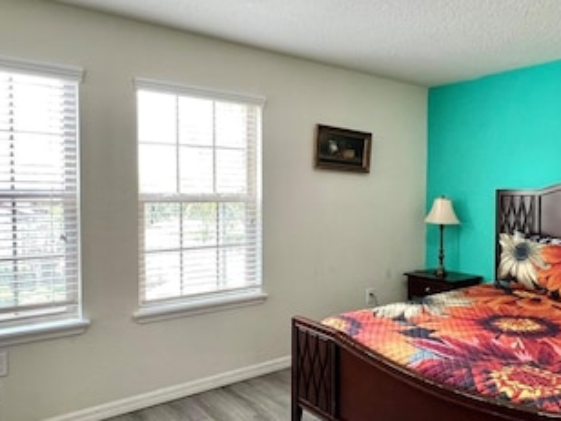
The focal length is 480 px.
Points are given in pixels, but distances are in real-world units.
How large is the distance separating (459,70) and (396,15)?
1352mm

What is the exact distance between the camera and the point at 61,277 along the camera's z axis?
3.01 m

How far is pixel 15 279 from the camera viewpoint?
289cm

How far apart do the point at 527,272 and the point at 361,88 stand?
6.66ft

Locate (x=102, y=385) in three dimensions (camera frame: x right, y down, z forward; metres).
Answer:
(-1.02, 1.04, 3.07)

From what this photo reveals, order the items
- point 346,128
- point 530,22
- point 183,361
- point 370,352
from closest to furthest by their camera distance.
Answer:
point 370,352, point 530,22, point 183,361, point 346,128

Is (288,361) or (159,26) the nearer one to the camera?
(159,26)

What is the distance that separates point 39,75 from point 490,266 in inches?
139

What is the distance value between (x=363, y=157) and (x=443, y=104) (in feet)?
3.38

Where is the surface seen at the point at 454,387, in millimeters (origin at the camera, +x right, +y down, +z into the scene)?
(693, 699, 1830)

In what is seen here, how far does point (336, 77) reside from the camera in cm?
394

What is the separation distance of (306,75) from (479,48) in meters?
1.31

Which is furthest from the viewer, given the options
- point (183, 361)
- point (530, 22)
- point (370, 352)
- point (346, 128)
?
point (346, 128)

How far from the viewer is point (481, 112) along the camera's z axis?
402cm

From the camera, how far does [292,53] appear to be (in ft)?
11.9

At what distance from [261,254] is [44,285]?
53.5 inches

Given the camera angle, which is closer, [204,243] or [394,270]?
[204,243]

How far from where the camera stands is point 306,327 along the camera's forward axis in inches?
108

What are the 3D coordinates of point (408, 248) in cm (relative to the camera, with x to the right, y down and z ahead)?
(125, 37, 451)

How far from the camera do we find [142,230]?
322 centimetres

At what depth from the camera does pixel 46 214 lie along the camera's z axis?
9.69ft

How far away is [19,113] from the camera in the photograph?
9.35 ft

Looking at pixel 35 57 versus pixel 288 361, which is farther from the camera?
pixel 288 361
